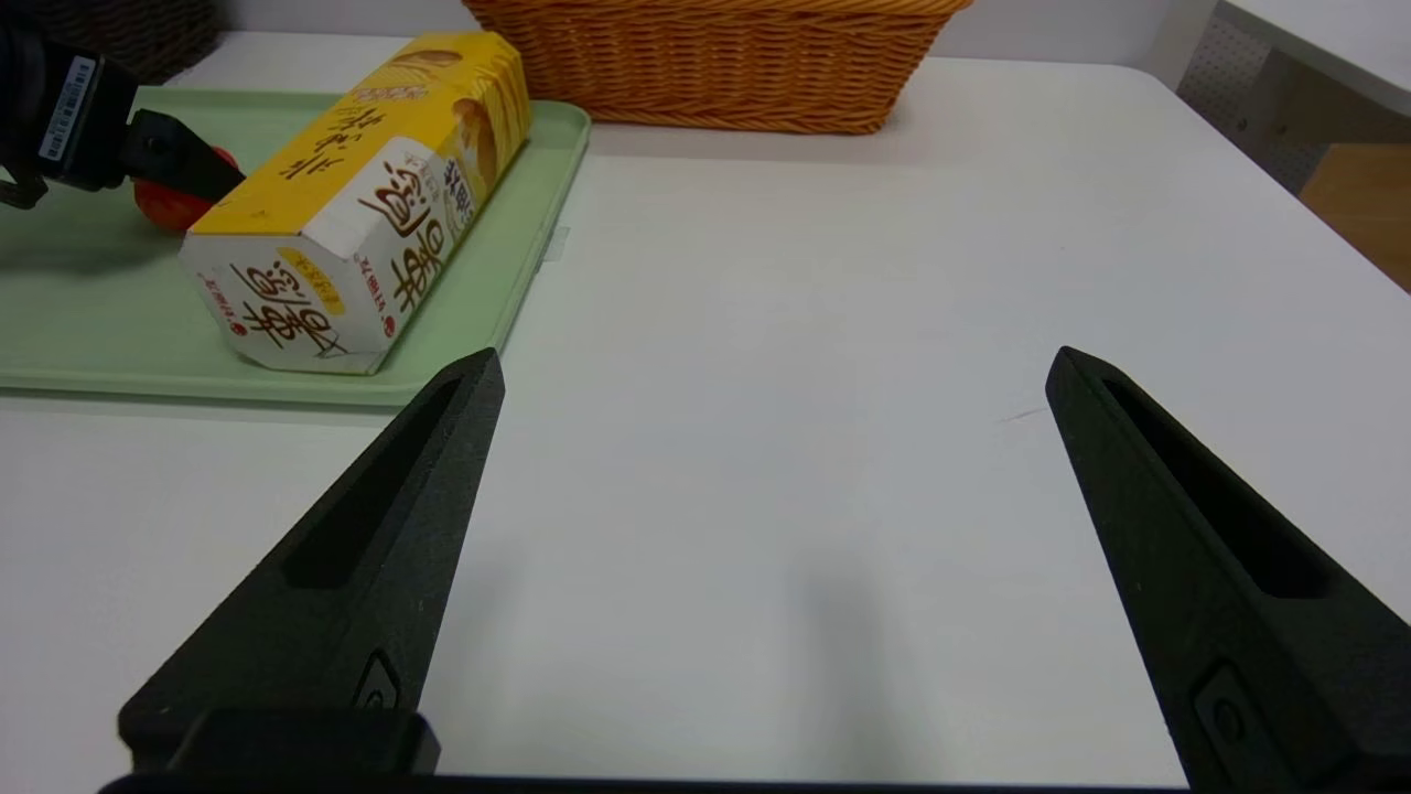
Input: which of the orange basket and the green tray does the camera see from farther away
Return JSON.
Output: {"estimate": "orange basket"}
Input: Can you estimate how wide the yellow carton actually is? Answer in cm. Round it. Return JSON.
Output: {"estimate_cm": 7}
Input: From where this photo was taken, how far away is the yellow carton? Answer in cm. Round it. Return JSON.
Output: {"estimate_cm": 23}
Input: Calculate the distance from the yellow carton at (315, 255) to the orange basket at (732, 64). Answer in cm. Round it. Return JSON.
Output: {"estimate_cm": 27}
